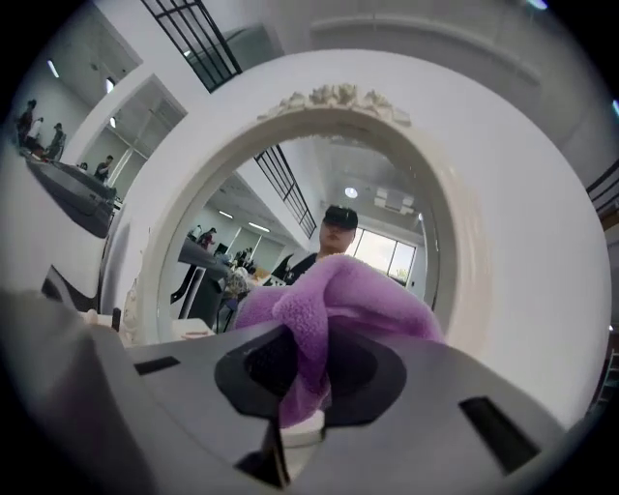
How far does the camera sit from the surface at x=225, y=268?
99.4 cm
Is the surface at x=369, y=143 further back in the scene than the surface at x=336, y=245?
no
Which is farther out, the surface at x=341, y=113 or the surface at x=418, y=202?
the surface at x=341, y=113
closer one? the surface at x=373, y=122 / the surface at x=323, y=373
the surface at x=323, y=373
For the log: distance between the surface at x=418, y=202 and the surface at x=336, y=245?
50.0 cm
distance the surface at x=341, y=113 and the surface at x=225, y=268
112.8 cm
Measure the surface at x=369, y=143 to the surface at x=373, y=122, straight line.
4.2 cm
